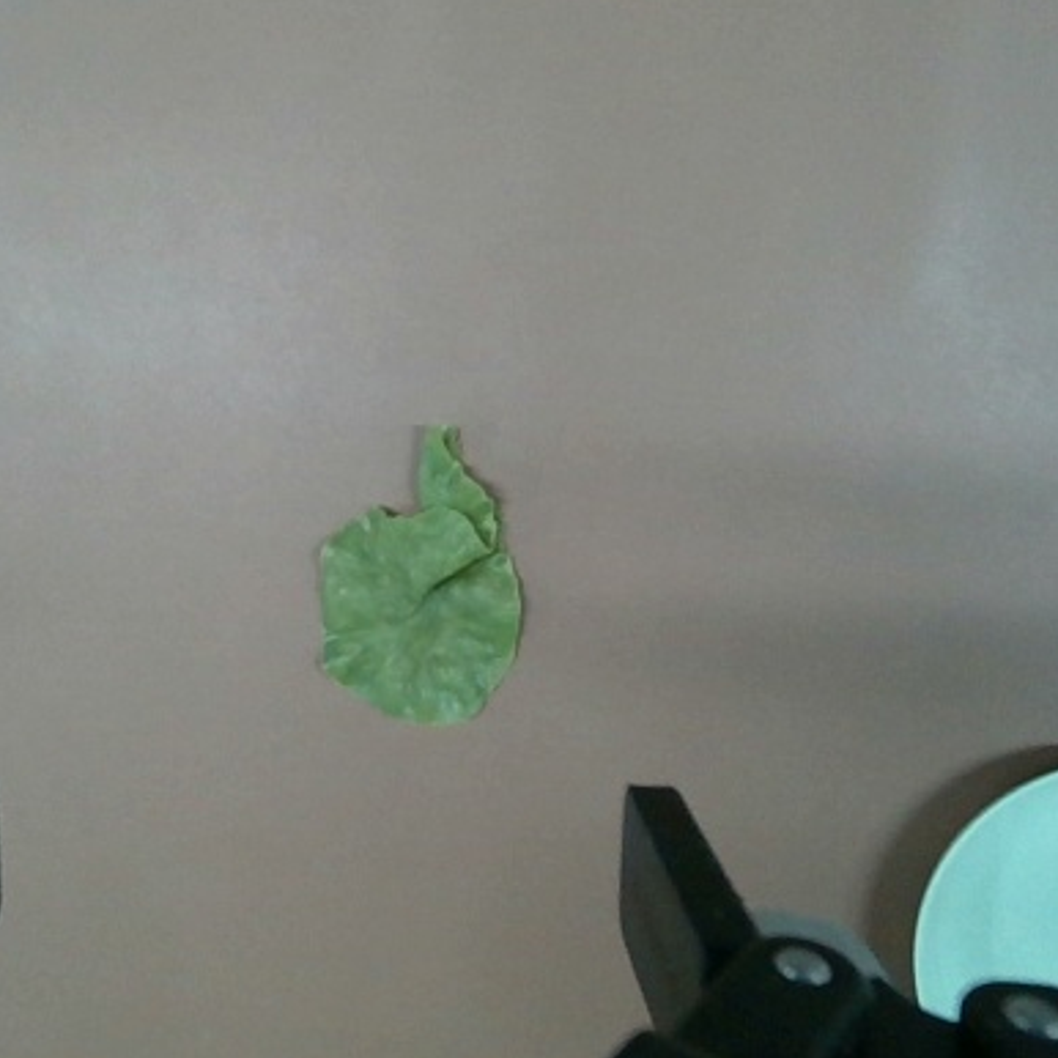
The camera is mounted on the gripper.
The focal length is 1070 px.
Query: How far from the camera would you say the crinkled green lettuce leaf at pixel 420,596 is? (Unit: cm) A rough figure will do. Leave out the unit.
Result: 53
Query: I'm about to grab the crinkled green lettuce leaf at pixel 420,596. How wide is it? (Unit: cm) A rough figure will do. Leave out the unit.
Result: 10
